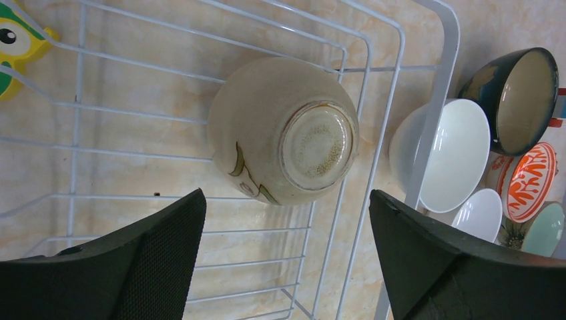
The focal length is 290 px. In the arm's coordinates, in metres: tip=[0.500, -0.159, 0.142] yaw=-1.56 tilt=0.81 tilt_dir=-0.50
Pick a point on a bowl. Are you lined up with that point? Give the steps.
Bowl: at (496, 85)
Going straight down, the gripper lands at: (258, 179)
Gap right in the picture ~ 0.275 m
Gap up in the picture ~ 0.071 m
Picture right, in the arm's axes = (cos(yaw), sin(yaw)) = (cos(-1.56), sin(-1.56)) = (0.011, -1.000)
Picture up, in the arm's axes = (-sin(yaw), cos(yaw)) = (1.000, 0.011)
Move = gap right * picture right + gap up * picture up = 0.275 * (0.011, -1.000) + 0.071 * (1.000, 0.011) = (0.074, -0.274) m
Target = tip + move = (0.500, -0.159) + (0.074, -0.274) = (0.574, -0.433) m
Distance to move = sqrt(0.074**2 + (-0.274)**2) = 0.284 m
Lined up (within 0.02 m)? 0.284 >= 0.02, so no
